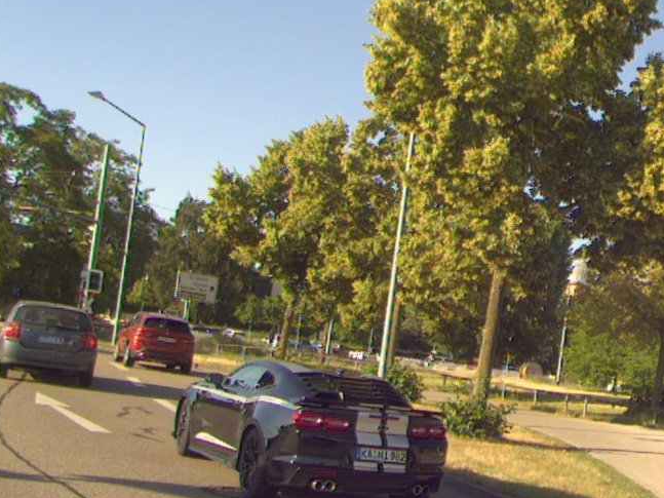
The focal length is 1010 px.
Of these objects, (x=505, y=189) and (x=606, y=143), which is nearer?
(x=505, y=189)

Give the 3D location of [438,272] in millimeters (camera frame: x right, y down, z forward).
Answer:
(2300, 457, 21471)

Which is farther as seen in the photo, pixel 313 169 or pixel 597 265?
pixel 313 169

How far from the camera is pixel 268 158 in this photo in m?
40.6

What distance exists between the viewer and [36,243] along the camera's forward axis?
242 ft

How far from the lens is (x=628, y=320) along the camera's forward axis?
3396 centimetres

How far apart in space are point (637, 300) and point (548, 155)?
11.4m

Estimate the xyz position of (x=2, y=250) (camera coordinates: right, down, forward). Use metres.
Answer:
(-20.83, 0.30, 73.34)

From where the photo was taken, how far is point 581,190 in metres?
19.6

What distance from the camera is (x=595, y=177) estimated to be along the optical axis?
17.9 meters

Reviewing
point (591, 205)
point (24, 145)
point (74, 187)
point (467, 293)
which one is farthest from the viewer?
point (74, 187)

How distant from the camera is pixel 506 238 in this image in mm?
16881

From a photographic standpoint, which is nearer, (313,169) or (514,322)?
(313,169)

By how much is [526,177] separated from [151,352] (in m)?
15.3

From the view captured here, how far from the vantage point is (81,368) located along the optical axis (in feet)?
66.0

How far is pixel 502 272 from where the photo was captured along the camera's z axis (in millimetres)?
18553

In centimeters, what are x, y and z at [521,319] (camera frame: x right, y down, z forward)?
(752, 264, 3952)

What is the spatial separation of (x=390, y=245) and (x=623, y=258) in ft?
29.2

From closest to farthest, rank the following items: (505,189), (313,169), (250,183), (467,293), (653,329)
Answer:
(505,189) < (467,293) < (313,169) < (653,329) < (250,183)

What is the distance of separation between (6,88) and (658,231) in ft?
188

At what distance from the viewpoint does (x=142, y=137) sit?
48.4 metres

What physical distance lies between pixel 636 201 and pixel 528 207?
7.34 ft

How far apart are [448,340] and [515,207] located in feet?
79.9
